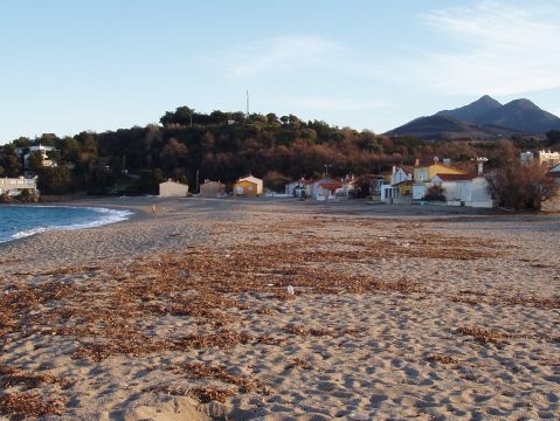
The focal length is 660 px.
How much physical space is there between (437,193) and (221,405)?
185 ft

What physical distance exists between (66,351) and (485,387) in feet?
15.6

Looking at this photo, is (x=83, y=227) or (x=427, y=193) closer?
(x=83, y=227)

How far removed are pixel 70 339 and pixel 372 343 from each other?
12.5 feet

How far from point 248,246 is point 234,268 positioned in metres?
5.85

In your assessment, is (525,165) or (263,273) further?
(525,165)

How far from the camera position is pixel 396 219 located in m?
39.4

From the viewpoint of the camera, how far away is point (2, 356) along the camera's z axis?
7807mm

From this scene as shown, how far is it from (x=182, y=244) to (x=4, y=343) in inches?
540

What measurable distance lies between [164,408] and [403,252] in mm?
14414

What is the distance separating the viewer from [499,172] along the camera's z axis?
47.6 meters

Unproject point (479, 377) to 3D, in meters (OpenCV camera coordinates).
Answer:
(2.07, 1.73, 6.74)

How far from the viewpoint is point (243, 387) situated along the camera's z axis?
6.44 metres

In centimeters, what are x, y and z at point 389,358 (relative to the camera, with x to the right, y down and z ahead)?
(126, 169, 749)

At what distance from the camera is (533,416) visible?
220 inches

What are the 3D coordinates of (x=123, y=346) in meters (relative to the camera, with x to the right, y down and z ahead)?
(-1.89, 1.64, 8.09)

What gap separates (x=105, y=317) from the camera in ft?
32.3

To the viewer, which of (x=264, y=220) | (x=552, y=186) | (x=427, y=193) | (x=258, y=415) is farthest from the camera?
(x=427, y=193)

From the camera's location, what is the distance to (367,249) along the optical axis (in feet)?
66.0

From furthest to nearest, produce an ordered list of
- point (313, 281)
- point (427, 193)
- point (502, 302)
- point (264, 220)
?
1. point (427, 193)
2. point (264, 220)
3. point (313, 281)
4. point (502, 302)

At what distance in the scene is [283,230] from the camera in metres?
28.7

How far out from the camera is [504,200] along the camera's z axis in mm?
47363

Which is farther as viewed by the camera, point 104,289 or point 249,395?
point 104,289
